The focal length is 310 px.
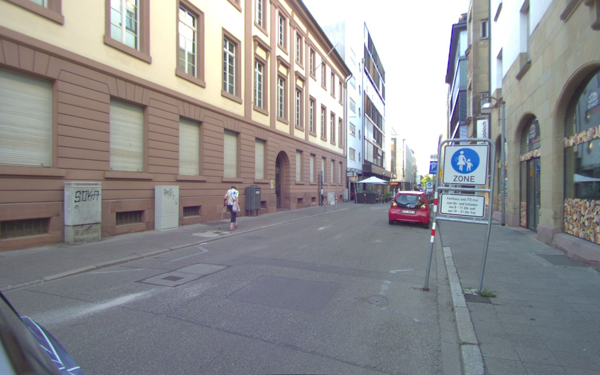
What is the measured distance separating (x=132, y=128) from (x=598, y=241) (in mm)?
12061

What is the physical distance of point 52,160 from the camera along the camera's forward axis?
7793 mm

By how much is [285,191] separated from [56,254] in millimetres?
14648

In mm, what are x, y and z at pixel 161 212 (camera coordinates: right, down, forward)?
(-4398, 816, 10264)

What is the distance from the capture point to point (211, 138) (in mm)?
13118

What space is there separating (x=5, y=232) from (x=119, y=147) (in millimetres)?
3536

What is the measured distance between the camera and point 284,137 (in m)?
19.7

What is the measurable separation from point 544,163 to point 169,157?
38.8 feet

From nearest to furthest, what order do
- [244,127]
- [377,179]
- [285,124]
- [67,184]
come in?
[67,184], [244,127], [285,124], [377,179]

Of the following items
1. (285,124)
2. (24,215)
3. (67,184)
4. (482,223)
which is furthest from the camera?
(285,124)

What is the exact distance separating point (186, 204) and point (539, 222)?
38.7 feet

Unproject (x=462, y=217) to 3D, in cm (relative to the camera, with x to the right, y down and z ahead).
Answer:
(809, 148, 1512)

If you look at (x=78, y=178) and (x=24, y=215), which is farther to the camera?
(x=78, y=178)

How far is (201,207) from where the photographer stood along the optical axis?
12565 millimetres

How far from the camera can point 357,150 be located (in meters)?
39.1

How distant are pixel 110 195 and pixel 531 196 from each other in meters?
13.8

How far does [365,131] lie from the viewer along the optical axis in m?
43.0

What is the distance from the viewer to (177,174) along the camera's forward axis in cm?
1133

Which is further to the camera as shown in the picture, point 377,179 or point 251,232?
point 377,179

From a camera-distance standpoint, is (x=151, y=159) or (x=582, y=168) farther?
(x=151, y=159)

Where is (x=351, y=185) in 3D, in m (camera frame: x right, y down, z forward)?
(6.42, -0.11, 35.87)

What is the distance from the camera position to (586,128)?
725 centimetres

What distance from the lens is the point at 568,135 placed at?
290 inches
